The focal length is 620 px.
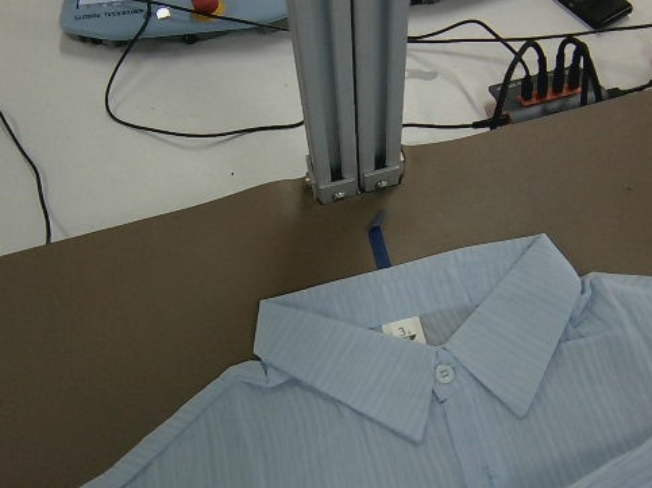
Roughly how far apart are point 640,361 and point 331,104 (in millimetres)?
248

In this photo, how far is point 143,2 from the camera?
69.8 centimetres

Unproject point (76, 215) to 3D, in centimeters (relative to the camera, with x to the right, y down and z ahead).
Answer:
(-24.5, -2.8, 60.9)

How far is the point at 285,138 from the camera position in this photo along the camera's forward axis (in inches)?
25.02

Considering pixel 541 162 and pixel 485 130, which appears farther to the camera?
pixel 485 130

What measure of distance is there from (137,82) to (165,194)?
15.6cm

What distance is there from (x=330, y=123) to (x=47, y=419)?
0.268m

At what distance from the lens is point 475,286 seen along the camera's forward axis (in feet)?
1.391

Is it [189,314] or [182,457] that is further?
[189,314]

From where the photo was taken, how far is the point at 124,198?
61.4 centimetres

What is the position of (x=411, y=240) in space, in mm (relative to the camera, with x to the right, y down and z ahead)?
(61, -2, 447)

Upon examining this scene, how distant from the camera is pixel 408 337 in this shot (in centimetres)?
41.3

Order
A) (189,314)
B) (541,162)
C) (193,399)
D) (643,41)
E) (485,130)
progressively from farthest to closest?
1. (643,41)
2. (485,130)
3. (541,162)
4. (189,314)
5. (193,399)

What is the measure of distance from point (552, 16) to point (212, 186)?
1.332 feet

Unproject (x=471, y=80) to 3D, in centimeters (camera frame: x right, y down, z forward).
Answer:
(14.9, -16.8, 64.9)

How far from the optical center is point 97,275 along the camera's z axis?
454 millimetres

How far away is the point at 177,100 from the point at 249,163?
12.0 cm

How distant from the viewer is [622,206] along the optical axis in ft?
1.466

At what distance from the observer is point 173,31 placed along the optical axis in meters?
0.681

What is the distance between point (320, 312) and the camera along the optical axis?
0.425m

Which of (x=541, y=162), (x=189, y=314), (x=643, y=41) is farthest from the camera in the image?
(x=643, y=41)

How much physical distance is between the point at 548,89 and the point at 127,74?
0.441 meters

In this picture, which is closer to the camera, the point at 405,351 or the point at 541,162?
the point at 405,351
